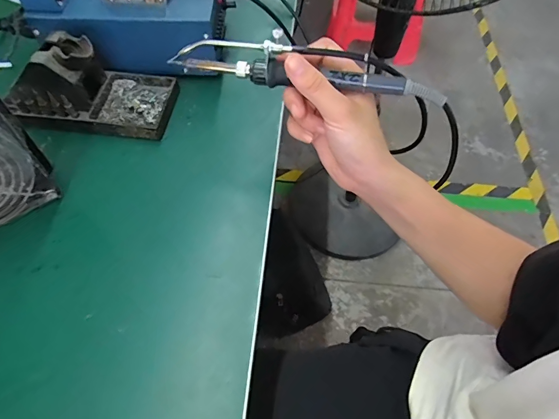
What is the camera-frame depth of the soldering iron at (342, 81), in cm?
29.4
